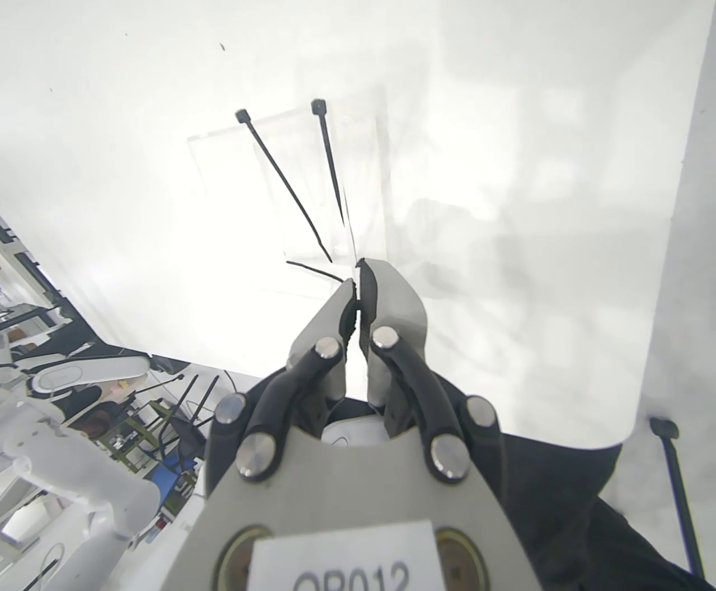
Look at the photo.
Query: At what distance from the camera does the spot at pixel [451, 500] appear?
(A) 5 centimetres (B) 14 centimetres (C) 3 centimetres (D) 9 centimetres
Result: A
Query: What's the camera depth reading for the spot at pixel [183, 154]?
(A) 6 centimetres (B) 20 centimetres (C) 11 centimetres
Result: B
Query: Is the gap between the camera and the spot at pixel [180, 423] smaller than 100 centimetres?
(A) No (B) Yes
Result: A
Query: How far away from the viewer does the spot at pixel [607, 88] sit?
(A) 9 centimetres (B) 5 centimetres
Result: A
Query: Estimate how far from the lens the spot at pixel [625, 496] is.
(A) 103 centimetres (B) 211 centimetres
Result: A
Query: Say whether the spot at pixel [229, 313] is located less than 20 centimetres from the camera that shot this.
(A) No (B) Yes
Result: A
Query: what depth is the spot at pixel [620, 182] at
(A) 29 centimetres (B) 49 centimetres (C) 17 centimetres (D) 10 centimetres
Result: D
